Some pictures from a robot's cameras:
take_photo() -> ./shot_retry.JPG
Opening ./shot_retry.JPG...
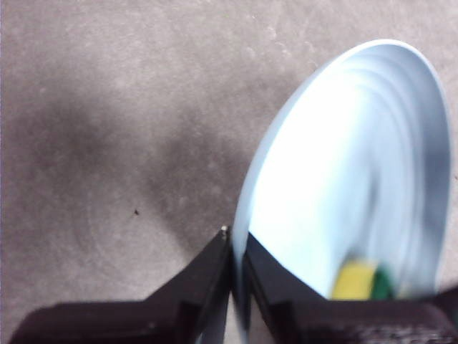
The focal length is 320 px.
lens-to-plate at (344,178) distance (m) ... 0.185
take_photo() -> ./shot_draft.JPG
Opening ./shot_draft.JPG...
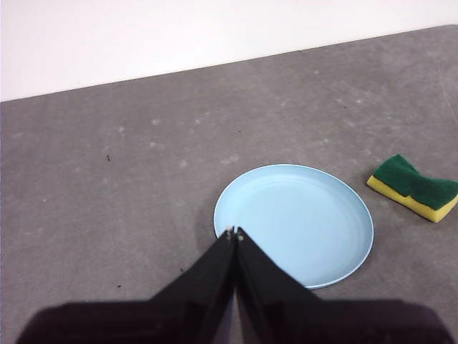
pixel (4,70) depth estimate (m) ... 0.663
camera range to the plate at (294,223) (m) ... 0.437
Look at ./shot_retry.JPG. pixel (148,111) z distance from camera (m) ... 0.262
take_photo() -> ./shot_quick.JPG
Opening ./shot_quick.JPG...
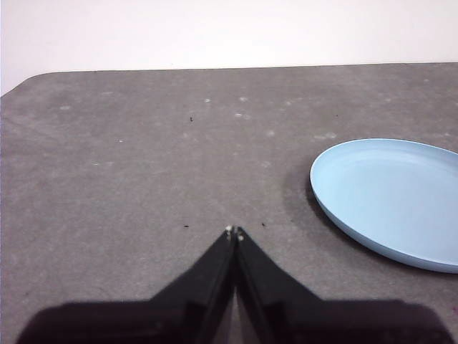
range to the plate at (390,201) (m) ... 0.333
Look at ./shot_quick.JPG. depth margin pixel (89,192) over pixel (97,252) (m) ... 0.070
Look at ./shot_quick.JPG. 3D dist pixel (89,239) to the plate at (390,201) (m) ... 0.292
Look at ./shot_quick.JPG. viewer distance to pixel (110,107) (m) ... 0.549
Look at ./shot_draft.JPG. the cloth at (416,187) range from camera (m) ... 0.443
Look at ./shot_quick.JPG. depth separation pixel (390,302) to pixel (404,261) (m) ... 0.196
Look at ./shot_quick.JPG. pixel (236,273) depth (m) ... 0.112
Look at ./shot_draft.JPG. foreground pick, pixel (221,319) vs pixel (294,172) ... pixel (221,319)
